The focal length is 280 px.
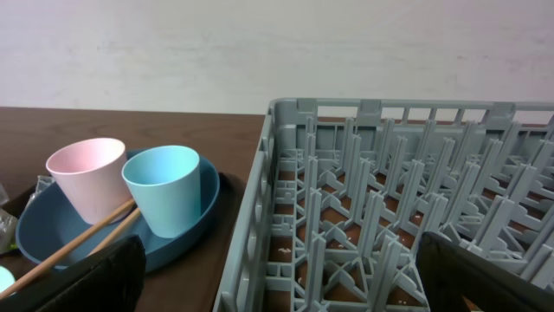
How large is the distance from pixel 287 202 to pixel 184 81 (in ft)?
1.329

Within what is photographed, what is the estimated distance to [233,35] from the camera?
1.787 feet

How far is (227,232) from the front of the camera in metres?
0.324

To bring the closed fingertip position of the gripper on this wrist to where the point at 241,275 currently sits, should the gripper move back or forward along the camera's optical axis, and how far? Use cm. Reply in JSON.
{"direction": "forward", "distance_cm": 5.2}

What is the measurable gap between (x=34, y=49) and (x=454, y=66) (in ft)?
2.851

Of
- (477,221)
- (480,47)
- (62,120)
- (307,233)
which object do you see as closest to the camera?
(307,233)

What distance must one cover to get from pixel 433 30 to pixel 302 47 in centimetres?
23.7

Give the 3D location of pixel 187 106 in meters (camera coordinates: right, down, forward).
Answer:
(-0.196, -0.109, 0.631)

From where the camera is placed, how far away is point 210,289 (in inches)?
10.28

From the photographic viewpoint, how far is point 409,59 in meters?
0.534

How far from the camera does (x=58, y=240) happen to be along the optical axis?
11.65 inches

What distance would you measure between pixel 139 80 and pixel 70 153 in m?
0.342

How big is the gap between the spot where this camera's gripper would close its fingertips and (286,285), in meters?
0.185

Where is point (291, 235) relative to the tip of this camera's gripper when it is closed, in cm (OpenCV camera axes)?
(1.9, 5.4, 21.6)

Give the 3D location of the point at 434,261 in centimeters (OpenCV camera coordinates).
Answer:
(4.7, 3.1, 8.2)

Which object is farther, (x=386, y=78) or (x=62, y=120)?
(x=62, y=120)

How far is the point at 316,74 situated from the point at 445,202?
1.235 feet

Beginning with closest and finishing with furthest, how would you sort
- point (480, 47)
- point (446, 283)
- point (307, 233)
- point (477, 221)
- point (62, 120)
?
point (446, 283) < point (307, 233) < point (477, 221) < point (480, 47) < point (62, 120)

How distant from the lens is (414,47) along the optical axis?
52.2cm

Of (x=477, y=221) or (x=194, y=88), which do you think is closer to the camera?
(x=477, y=221)

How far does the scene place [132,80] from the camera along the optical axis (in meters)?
0.614

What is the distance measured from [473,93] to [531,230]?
0.354m

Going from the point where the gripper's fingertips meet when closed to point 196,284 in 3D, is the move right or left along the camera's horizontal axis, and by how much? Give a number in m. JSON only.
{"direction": "left", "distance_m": 0.075}

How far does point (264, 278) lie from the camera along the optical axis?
0.255 m

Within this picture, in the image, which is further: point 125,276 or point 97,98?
point 97,98

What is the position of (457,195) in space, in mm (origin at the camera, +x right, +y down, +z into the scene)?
(191, 42, 290)

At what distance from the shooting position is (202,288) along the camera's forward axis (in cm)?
26.4
